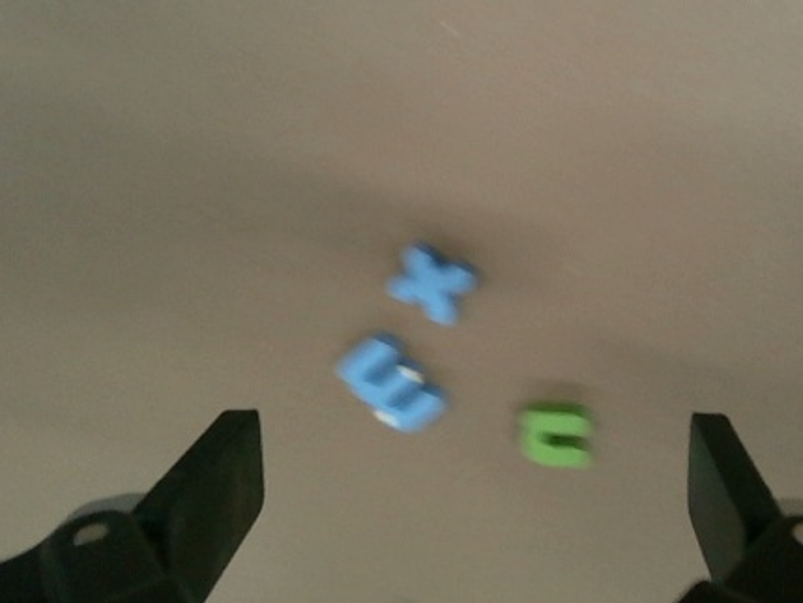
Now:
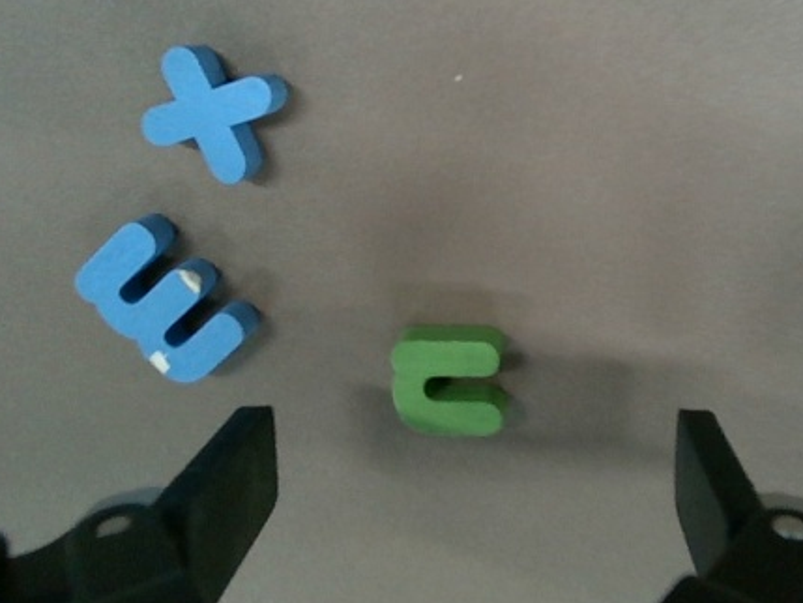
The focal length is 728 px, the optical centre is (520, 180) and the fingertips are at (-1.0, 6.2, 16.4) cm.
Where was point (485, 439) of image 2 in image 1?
[574, 468]
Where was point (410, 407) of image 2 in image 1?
[535, 451]
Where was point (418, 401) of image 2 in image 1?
[539, 448]
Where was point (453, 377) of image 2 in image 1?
[560, 434]
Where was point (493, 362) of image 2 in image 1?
[584, 426]
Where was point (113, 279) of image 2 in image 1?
[358, 369]
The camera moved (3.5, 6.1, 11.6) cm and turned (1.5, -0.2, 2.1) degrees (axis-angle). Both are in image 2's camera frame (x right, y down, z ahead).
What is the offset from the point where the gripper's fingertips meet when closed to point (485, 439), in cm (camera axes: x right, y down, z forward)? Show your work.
Match in image 1: (574, 468)
Lens distortion: small
Without the rotation = (574, 468) rotated by (-1.5, 0.2, -2.1) degrees = (588, 488)
Parallax in x = 588 - 485 = 103 px
Pixels from centre = 588 - 520 = 68 px
Depth = (focal length * move right - pixels from centre * move ahead) / parallax = (728 * 3.5 - 68 * 11.6) / 103 = (2548 - 788.8) / 103 = 1759.2 / 103 = 17.1 cm
Right of the camera = (x - centre x) * depth / focal length = (485 - 520) * 17.1 / 728 = -0.8 cm
Down from the camera = (y - centre y) * depth / focal length = (439 - 180) * 17.1 / 728 = 6.1 cm
Offset = (right, down, depth) - fingertips = (-0.8, 6.1, 17.1) - (-1.0, 6.2, 16.4) = (0.2, -0.1, 0.7) cm
Between the fingers? maybe
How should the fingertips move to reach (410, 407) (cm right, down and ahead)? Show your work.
Match in image 1: (535, 451)
Lens distortion: small
Without the rotation = (535, 451) rotated by (-1.5, 0.2, -2.1) degrees = (548, 472)
Parallax in x = 548 - 410 = 138 px
Pixels from centre = 548 - 520 = 28 px
Depth = (focal length * move right - pixels from centre * move ahead) / parallax = (728 * 3.5 - 28 * 11.6) / 138 = (2548 - 324.8) / 138 = 2223.2 / 138 = 16.1 cm
Right of the camera = (x - centre x) * depth / focal length = (410 - 520) * 16.1 / 728 = -2.4 cm
Down from the camera = (y - centre y) * depth / focal length = (407 - 180) * 16.1 / 728 = 5.0 cm
Offset = (right, down, depth) - fingertips = (-2.4, 5.0, 16.1) - (-1.0, 6.2, 16.4) = (-1.4, -1.2, -0.3) cm
Between the fingers? maybe
